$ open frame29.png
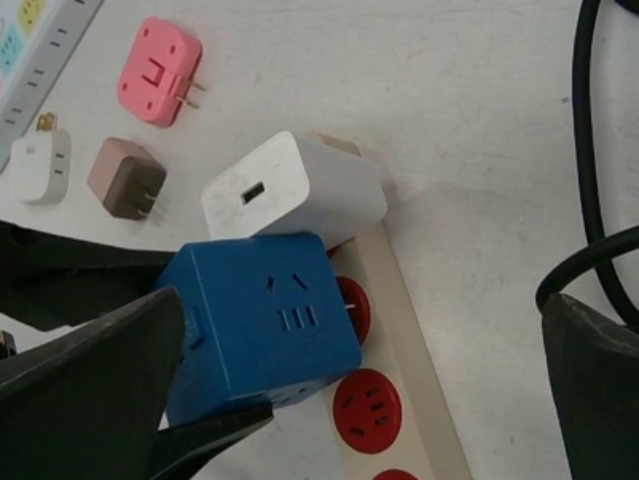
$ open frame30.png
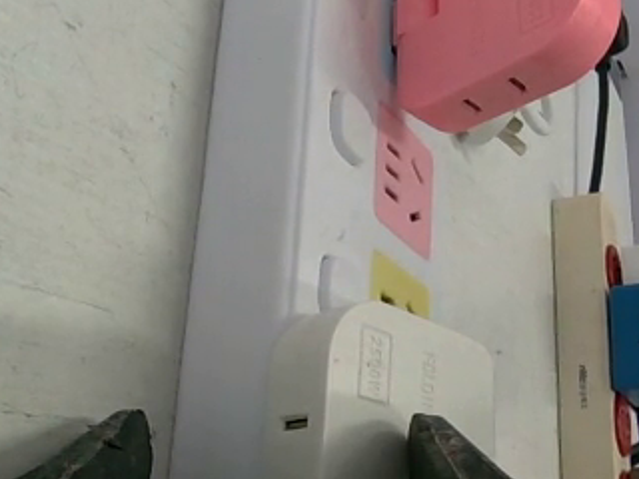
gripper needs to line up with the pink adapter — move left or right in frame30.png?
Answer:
right
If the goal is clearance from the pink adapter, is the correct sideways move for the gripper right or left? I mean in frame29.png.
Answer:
right
